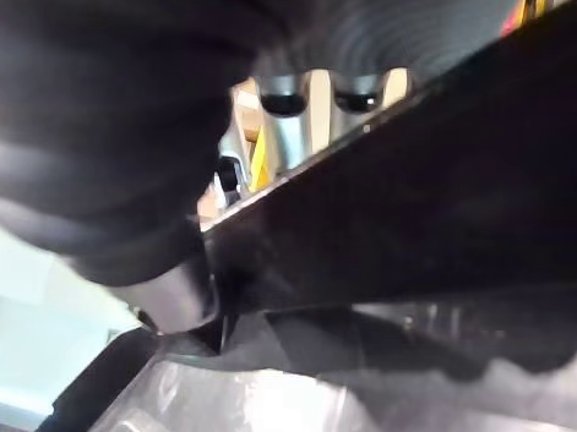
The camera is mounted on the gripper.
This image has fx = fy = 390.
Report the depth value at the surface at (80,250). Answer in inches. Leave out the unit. 3.0
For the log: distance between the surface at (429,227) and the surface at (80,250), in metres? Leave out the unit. 0.070
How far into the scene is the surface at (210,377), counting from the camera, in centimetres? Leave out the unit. 12.7
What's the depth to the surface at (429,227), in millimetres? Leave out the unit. 81
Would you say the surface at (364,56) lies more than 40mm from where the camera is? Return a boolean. true
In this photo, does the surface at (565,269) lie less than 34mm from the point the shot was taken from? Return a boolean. false
